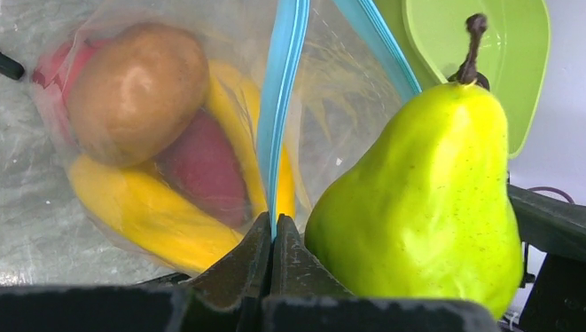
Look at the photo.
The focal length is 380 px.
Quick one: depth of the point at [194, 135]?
234 mm from the camera.

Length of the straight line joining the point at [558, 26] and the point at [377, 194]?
roughly 711 mm

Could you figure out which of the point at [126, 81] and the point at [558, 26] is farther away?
My answer is the point at [558, 26].

